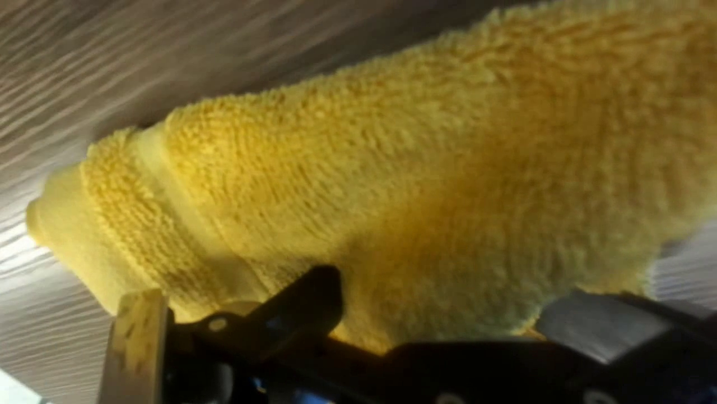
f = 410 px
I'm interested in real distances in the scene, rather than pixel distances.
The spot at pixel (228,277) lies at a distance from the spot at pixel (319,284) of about 1.4 inches.
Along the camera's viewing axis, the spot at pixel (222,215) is 4.9 inches out.
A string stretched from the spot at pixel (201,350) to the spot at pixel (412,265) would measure 2.4 inches.
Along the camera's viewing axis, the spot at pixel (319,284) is 4.8 inches out.
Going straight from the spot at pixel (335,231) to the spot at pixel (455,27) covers 2.5 inches.
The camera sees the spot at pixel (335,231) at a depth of 4.9 inches.
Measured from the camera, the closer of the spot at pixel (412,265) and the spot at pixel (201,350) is the spot at pixel (201,350).
